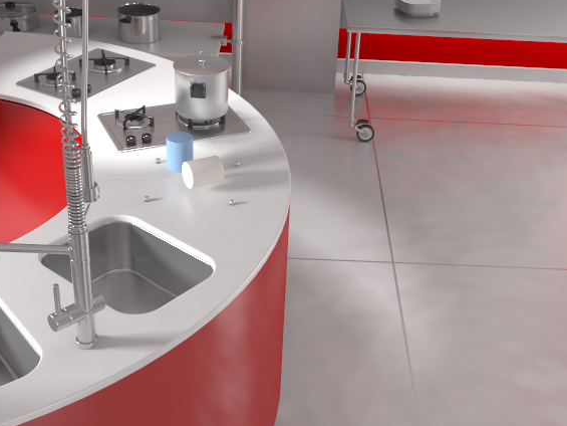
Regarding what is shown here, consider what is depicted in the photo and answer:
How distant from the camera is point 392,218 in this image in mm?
4253

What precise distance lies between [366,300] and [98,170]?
1.41 m

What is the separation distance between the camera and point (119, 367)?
197 centimetres

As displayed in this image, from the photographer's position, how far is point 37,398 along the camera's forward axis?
1881 mm

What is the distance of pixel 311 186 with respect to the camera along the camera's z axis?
4.49 m

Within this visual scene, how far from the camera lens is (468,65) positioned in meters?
5.76

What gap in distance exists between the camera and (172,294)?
251cm

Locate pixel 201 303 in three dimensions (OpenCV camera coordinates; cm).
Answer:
(-20, 22, 218)

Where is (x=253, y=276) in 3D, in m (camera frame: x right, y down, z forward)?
(-0.08, 0.16, 2.31)

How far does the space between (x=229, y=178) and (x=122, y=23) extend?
2.48 metres

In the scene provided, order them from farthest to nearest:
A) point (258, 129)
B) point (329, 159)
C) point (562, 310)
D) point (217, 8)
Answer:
point (217, 8) > point (329, 159) > point (562, 310) > point (258, 129)

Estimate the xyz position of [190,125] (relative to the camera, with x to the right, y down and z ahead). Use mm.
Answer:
(-312, -295, 2983)

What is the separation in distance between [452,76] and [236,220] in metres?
3.64

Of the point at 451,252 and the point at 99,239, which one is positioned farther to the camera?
the point at 451,252

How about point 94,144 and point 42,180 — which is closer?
point 94,144

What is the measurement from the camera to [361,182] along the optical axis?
4.54 metres

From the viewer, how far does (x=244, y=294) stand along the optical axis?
2283mm

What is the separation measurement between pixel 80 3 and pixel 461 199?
2.56 meters

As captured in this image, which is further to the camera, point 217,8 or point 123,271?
point 217,8

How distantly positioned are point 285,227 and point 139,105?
2.84ft

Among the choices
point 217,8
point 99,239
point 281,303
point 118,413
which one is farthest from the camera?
point 217,8

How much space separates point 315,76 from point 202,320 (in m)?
3.51

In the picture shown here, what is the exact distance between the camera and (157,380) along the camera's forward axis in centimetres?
206
